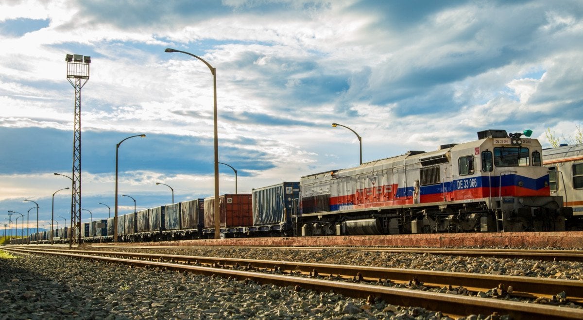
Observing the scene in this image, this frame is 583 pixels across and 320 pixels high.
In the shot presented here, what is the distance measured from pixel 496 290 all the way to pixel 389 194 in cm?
1619

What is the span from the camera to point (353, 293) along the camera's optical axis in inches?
279

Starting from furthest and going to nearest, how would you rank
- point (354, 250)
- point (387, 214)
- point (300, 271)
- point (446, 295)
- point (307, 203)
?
point (307, 203) → point (387, 214) → point (354, 250) → point (300, 271) → point (446, 295)

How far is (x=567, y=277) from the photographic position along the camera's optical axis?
7.71 metres

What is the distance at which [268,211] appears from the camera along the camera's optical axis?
111 ft

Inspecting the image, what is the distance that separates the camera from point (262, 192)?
3506cm

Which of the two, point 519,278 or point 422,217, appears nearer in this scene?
point 519,278

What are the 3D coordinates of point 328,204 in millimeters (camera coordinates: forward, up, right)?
(26812, -2241, 1860)

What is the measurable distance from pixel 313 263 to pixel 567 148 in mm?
13955

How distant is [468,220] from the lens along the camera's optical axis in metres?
18.5

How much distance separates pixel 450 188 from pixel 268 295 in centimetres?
1326

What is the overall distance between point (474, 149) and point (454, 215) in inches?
100

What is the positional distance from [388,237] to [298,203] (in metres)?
12.7

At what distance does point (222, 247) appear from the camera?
2267 cm

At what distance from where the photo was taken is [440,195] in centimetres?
1978

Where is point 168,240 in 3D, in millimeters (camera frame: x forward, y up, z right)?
(50719, -7687, -11811)

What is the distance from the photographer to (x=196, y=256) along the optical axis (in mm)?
17375

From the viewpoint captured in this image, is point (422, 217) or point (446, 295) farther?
point (422, 217)

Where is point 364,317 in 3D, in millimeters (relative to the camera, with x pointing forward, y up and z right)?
(5871, -1747, 812)

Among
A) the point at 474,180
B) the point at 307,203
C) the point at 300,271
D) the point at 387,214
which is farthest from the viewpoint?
the point at 307,203

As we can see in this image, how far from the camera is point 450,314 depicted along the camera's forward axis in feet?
18.5

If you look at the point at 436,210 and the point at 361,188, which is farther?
the point at 361,188

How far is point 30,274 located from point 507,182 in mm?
15237
